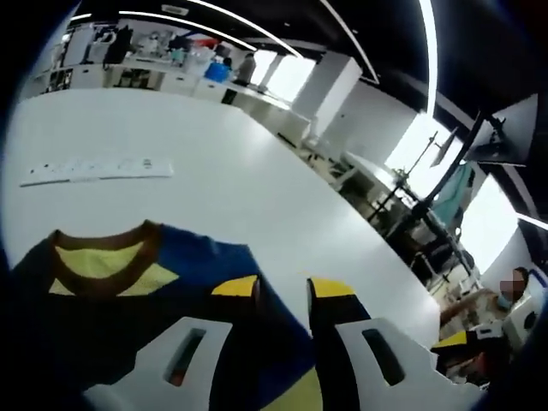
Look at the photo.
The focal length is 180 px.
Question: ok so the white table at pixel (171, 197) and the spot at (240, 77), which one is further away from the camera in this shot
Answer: Farther: the spot at (240, 77)

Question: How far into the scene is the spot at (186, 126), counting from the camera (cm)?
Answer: Close to 37.7 cm.

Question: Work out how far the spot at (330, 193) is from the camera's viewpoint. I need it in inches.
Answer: It's roughly 19.3 in from the lens.

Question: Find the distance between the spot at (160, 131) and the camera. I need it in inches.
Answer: It's about 11.9 in away.

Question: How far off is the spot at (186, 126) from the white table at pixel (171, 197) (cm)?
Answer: That's roughly 27.0 cm.

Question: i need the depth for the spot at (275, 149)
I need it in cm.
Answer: The depth is 55.5 cm.

